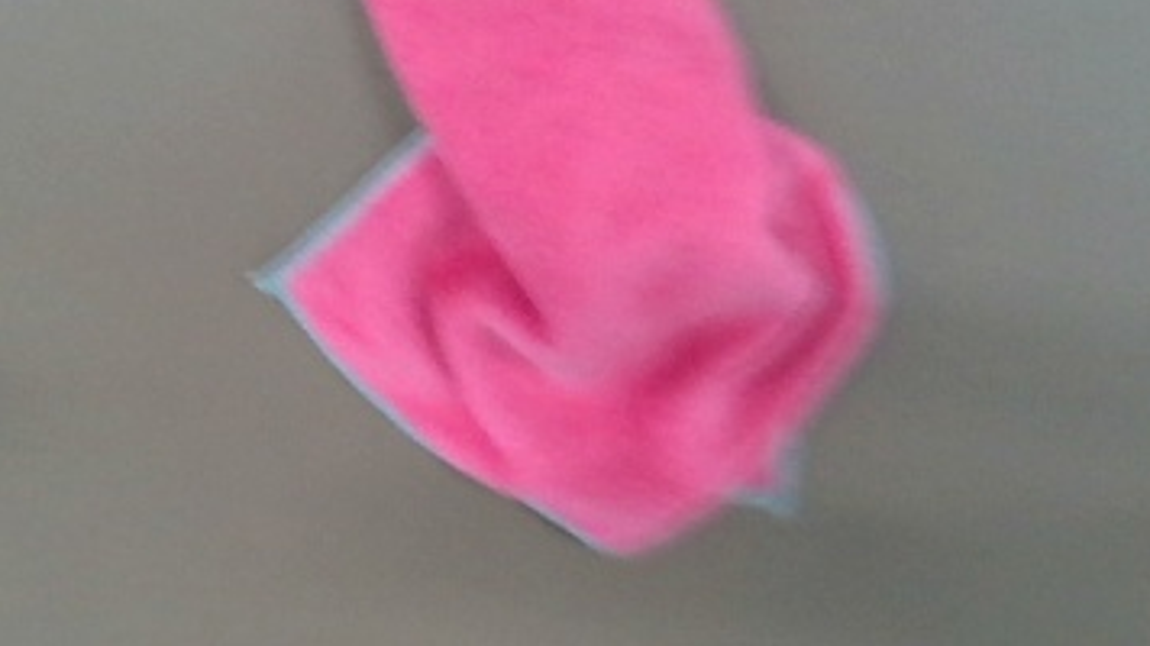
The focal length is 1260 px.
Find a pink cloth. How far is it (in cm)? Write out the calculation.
Pixel: (599, 289)
Edges: (384, 162), (881, 307)
Size in the image = sqrt((881 - 384)^2 + (307 - 162)^2) = 518 px
True size ≈ 17.2 cm
Depth = focal length * true size / size in the image = 1260 * 17.2 / 518 = 41.8 cm
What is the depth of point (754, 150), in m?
0.39
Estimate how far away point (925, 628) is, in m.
0.45
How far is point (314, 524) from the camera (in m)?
0.45
